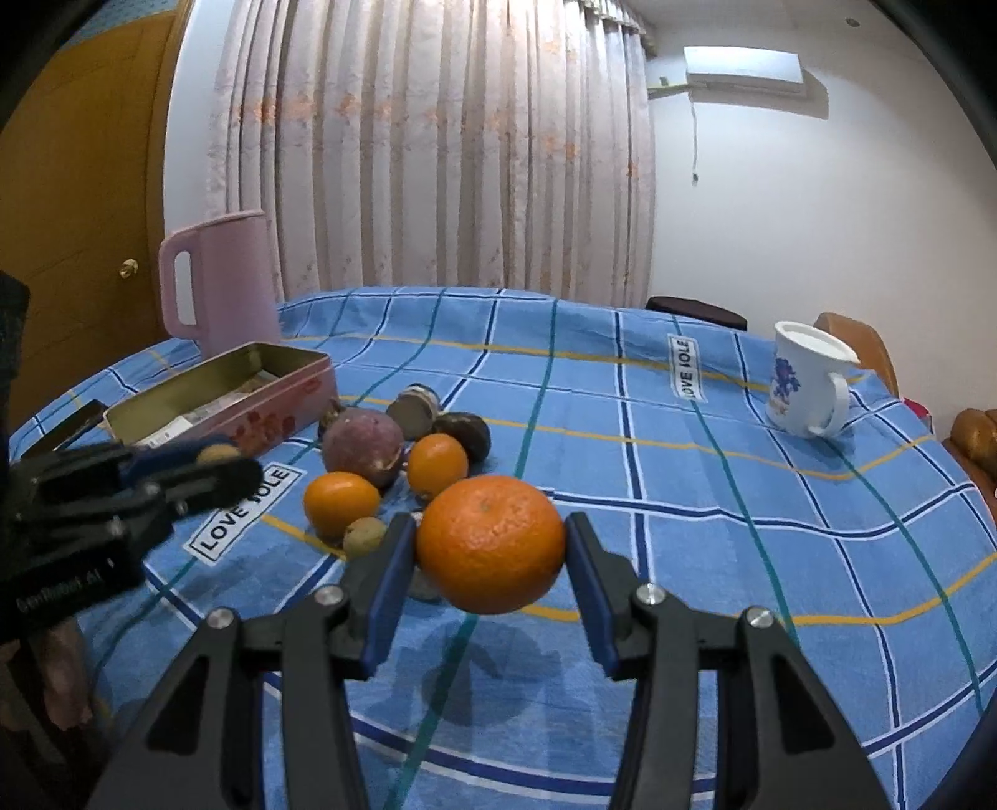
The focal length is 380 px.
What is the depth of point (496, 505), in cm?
11.1
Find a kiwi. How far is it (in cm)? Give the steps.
Location: (468, 428)
Endpoints: (443, 413), (489, 451)
Apparent span = sqrt((489 - 443)^2 + (451 - 413)^2) = 60 px
True span: about 3.7 cm
Depth = focal length * true span / apparent span = 380 * 3.7 / 60 = 23.4 cm
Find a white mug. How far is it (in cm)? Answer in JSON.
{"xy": [808, 392], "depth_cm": 26.7}
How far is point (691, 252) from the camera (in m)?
2.092
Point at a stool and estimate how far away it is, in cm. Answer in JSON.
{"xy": [690, 308], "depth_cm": 186.6}
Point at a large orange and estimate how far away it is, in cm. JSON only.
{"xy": [490, 541], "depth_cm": 10.1}
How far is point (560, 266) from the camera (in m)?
1.783
